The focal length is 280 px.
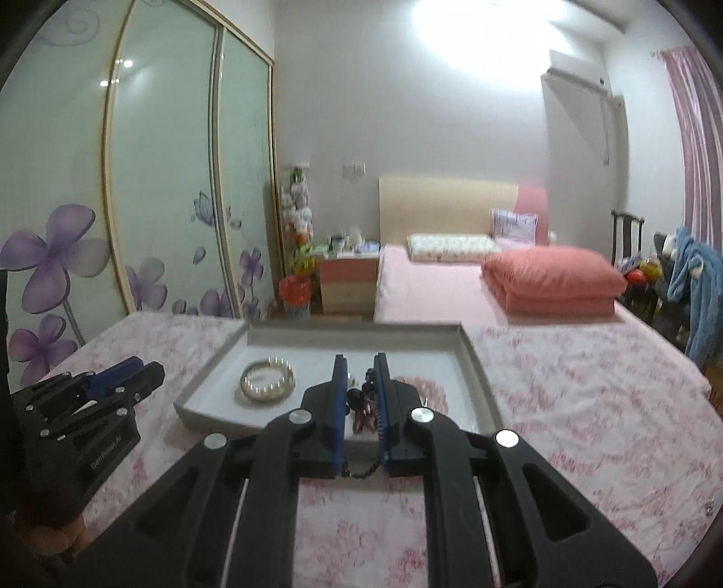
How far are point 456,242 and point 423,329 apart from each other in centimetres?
167.9

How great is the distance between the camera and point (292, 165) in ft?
6.673

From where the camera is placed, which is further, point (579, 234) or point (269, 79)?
point (579, 234)

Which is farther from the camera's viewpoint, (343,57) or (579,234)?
(579,234)

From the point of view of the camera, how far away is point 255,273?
1.941 meters

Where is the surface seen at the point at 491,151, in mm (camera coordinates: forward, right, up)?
(1903, 1091, 1194)

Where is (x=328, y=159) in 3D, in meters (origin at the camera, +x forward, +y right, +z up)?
(2.079, -0.263, 1.109)

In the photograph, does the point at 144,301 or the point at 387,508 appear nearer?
the point at 387,508

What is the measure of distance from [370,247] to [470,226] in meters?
0.835

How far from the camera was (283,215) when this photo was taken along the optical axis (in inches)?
83.56

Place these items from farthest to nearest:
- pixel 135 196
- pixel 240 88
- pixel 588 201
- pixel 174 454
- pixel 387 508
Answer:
pixel 588 201 → pixel 240 88 → pixel 135 196 → pixel 174 454 → pixel 387 508

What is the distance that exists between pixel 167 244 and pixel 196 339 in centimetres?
93.3

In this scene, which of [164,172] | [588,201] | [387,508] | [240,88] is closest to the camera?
[387,508]

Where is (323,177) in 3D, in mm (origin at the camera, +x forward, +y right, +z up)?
(2136, -301, 970)

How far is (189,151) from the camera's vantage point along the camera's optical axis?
1103mm

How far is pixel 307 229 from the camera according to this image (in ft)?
6.995

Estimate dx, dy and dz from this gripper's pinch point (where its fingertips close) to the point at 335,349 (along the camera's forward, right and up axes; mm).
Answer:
(257, -35, -41)

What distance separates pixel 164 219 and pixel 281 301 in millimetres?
1388

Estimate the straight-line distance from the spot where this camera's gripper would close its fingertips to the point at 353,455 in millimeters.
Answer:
131

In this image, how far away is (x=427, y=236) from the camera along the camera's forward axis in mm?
2041

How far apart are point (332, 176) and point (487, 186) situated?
4.169 ft

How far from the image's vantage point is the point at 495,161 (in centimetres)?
192.8

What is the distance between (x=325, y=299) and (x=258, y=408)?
1.880 meters

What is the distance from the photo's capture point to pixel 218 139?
1.268m

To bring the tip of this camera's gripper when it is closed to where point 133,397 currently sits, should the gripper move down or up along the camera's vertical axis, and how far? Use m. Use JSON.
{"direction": "down", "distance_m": 0.025}

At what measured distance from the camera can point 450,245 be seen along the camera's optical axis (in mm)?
1839

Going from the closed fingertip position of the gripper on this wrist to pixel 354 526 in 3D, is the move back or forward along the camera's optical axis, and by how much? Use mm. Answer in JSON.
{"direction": "forward", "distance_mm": 24}
